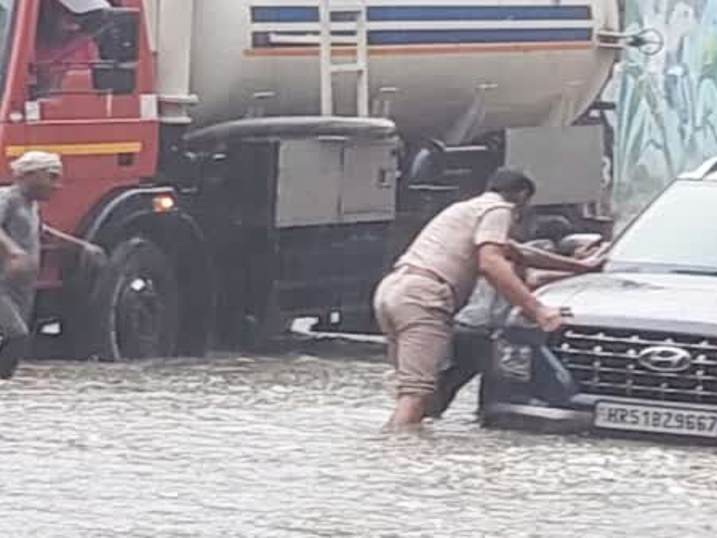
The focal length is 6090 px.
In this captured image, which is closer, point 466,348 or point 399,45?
point 466,348

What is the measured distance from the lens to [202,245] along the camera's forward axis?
120 feet

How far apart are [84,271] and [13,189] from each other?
8.00ft

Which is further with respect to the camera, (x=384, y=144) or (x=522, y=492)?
(x=384, y=144)

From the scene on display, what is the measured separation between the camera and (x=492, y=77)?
41054mm

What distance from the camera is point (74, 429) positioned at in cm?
2800

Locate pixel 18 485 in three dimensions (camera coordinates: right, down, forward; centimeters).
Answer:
(-132, 84, 2374)

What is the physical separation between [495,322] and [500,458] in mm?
1983

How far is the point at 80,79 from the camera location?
113 feet

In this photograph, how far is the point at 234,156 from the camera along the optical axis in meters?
36.7

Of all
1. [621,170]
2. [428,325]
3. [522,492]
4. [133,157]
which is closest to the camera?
[522,492]

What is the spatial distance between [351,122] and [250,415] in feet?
23.9

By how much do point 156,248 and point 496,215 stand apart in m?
7.07

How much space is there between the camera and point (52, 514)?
2219 centimetres

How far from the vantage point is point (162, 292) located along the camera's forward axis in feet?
118

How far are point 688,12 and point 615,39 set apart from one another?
25.7m

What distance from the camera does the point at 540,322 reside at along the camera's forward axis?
90.0 ft

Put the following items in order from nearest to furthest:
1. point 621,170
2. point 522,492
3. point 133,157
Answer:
point 522,492 < point 133,157 < point 621,170

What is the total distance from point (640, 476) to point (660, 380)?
1881mm

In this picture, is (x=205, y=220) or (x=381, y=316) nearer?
(x=381, y=316)

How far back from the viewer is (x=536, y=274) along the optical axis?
30302mm

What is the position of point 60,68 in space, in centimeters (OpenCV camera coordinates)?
(-167, -112, 3404)

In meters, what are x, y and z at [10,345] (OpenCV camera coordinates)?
(-1.84, 0.40, 32.19)
